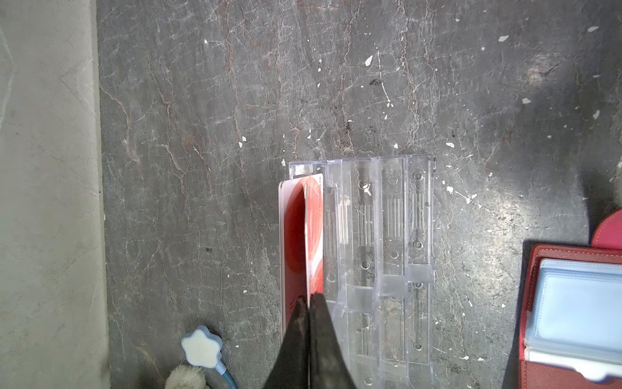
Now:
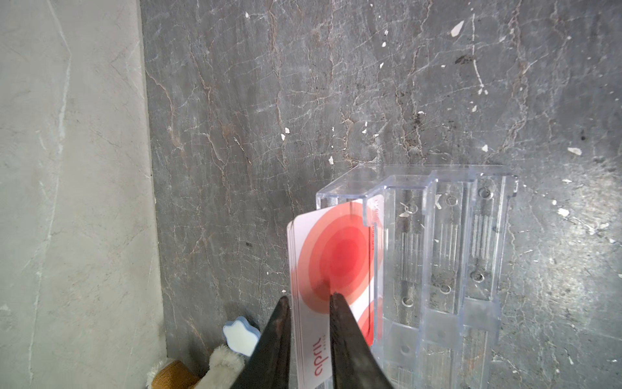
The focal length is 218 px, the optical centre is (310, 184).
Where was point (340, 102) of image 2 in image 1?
[288, 114]
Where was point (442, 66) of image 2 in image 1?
[361, 86]
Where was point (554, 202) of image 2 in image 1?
[443, 182]
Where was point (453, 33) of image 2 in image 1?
[366, 63]
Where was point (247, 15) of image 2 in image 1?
[206, 41]
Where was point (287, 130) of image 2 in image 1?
[244, 139]
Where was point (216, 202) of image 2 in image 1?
[175, 211]
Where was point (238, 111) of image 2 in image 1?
[197, 123]
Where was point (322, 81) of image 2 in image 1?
[272, 97]
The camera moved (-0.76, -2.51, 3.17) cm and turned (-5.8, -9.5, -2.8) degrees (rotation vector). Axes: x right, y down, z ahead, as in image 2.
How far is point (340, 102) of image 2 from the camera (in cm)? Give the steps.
Same point in image 1: (288, 114)
Lens distortion: small
Corrected for the turn = (288, 114) rotated by (5.8, 9.5, 2.8) degrees = (328, 89)
Shift in y = 89 − 102 = -13 px
Pixels from centre = 89 − 184 = -95 px
Depth = (focal length × move down − pixels from centre × move ahead) / shift = (218 × (-2.51) − (-95) × 3.17) / (-13) = (-547.18 − (-301.15)) / (-13) = -246.03 / (-13) = 18.9 cm
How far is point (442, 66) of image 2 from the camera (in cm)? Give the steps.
Same point in image 1: (361, 86)
Lens distortion: small, but non-square pixels can throw off triangulation
Depth ≈ 15.3 cm
